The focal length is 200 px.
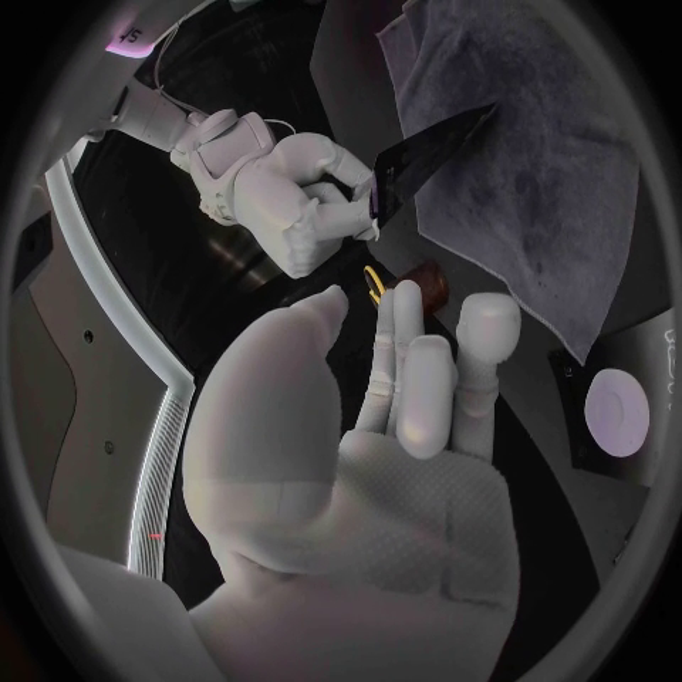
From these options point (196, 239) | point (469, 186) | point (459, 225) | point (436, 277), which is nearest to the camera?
point (469, 186)

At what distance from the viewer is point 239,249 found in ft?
3.38

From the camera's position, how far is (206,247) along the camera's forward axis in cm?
96.0

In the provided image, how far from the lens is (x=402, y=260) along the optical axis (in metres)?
0.49

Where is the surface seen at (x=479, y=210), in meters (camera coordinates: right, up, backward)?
(0.169, 0.131, -0.184)

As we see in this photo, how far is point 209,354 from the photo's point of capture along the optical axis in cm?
134.1

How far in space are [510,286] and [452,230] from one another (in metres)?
0.11

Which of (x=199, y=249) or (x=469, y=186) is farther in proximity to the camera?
(x=199, y=249)

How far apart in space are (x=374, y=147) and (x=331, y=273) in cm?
100.3

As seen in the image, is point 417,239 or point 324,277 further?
point 324,277

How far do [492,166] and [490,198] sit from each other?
3.1 cm

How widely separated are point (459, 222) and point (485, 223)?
4.9 cm

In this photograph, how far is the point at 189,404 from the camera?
125.5 cm

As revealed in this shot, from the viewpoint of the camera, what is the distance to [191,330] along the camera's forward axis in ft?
3.93

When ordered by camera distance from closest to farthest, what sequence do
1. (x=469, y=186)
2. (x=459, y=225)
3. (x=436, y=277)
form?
(x=469, y=186) < (x=459, y=225) < (x=436, y=277)

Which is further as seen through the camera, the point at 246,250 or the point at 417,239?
the point at 246,250

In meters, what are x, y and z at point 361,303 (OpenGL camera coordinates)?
(0.102, 0.181, -1.109)

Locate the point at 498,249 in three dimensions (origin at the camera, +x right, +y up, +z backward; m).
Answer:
(0.188, 0.091, -0.181)

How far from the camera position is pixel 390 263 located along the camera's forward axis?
590 mm

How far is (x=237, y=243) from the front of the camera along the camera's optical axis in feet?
3.30

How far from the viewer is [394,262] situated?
55.0cm

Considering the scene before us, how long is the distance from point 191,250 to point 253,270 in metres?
0.43

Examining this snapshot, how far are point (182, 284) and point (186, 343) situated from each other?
41.5 centimetres
